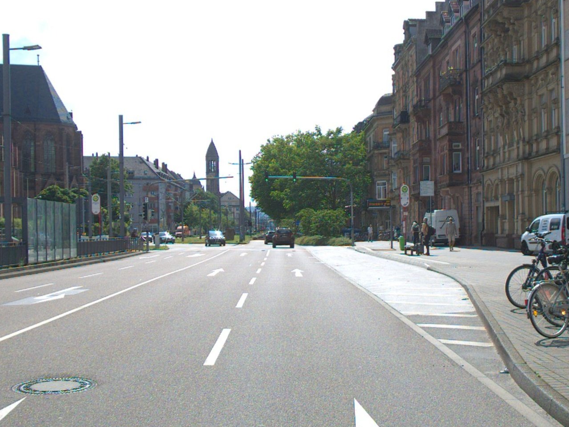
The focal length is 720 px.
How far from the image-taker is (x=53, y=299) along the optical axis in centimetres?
1610

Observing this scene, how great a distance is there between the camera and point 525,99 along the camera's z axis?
39.5m

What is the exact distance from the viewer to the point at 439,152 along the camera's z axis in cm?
5519

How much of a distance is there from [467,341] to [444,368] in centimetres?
196

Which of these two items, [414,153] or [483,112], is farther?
[414,153]

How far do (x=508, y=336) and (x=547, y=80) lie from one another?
101 ft

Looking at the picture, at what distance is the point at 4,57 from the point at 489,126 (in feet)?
101

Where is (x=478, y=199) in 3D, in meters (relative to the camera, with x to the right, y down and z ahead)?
(13.75, -0.92, 50.54)

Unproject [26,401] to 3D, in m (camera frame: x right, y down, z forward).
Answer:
(-2.28, 1.59, 6.40)

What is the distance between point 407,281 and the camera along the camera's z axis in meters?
20.0

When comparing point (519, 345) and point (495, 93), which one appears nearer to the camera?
point (519, 345)

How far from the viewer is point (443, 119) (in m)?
59.6

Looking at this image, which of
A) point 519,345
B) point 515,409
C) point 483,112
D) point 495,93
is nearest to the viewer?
point 515,409

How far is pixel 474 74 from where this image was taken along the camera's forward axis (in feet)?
164

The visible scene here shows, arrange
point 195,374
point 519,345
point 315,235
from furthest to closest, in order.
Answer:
point 315,235, point 519,345, point 195,374

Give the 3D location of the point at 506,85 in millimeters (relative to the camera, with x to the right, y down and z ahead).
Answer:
(12350, -6774, 39632)

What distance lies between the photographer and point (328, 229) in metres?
68.4

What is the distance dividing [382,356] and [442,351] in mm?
914

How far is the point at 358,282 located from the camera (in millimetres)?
20343

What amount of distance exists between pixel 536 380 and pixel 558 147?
30.9 metres

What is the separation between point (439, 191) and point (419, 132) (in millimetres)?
11068

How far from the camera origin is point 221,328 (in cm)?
1116
